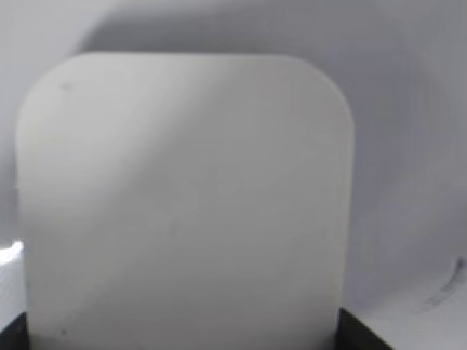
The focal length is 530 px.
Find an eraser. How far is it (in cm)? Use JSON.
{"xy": [185, 190], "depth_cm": 10.0}
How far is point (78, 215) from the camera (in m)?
0.10
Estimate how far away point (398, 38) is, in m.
0.12
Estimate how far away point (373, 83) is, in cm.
12.8
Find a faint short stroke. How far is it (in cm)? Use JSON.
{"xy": [453, 281], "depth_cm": 14.6}
